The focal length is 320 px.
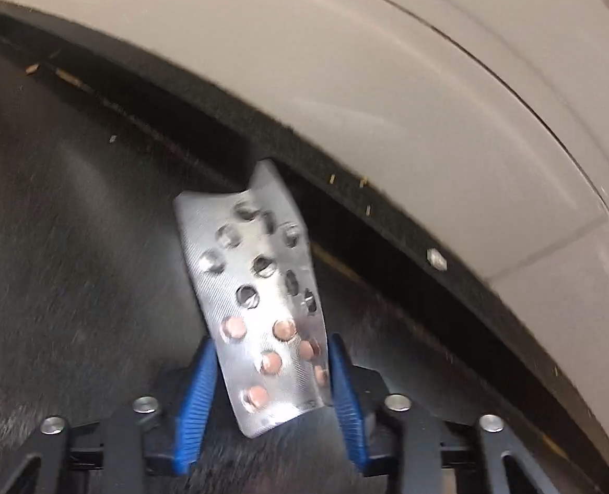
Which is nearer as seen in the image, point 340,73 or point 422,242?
point 340,73

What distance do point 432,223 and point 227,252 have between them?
0.09 m

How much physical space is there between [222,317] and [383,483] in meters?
0.12

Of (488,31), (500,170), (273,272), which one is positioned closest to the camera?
(488,31)

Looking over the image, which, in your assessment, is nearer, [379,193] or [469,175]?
[469,175]

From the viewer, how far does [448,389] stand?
0.16 meters

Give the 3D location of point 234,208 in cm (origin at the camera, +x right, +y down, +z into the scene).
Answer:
(-3.2, -1.8, 14.4)

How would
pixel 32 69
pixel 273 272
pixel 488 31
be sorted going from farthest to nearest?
pixel 32 69, pixel 273 272, pixel 488 31

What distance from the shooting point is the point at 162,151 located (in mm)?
159

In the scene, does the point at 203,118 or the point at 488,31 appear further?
the point at 203,118

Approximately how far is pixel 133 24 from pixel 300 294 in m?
0.17

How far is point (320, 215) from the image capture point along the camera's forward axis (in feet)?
0.49

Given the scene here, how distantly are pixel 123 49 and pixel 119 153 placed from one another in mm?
64

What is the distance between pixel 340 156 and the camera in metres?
0.14

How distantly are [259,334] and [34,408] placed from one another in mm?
108

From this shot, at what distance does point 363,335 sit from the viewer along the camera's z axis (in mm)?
152

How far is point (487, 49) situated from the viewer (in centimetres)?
7.5

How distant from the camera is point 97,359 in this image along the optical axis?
10.8cm

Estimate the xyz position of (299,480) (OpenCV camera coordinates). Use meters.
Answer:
(0.001, 0.102, 0.114)

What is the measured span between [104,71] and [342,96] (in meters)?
0.15

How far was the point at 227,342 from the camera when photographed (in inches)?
4.59

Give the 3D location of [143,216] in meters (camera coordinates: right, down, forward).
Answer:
(-0.077, -0.016, 0.141)

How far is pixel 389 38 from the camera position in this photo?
0.294 feet
